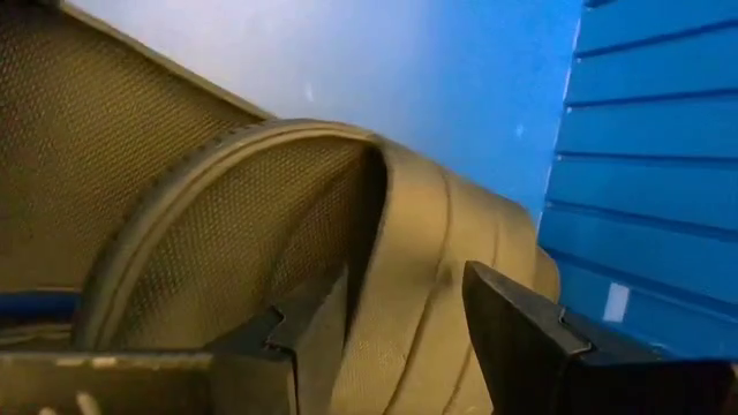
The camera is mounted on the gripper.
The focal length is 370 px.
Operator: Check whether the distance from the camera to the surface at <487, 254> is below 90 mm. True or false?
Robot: false
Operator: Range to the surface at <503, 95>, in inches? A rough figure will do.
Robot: Its depth is about 8 in.
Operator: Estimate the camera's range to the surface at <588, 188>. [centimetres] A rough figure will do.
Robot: It's roughly 21 cm from the lens.
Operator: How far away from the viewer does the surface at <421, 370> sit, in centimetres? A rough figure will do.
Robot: 12 cm from the camera.
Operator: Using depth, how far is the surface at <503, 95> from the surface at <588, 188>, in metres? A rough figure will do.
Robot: It's about 0.07 m.
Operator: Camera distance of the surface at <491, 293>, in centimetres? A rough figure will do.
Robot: Somewhere near 8 cm.
